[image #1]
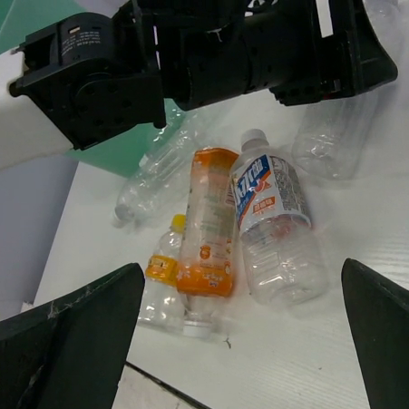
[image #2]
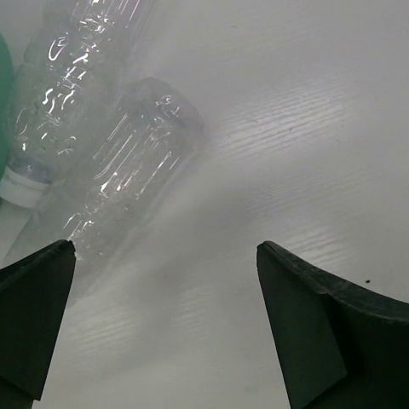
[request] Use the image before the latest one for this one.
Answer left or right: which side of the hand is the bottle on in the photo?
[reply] right
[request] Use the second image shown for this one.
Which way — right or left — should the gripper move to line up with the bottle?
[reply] left
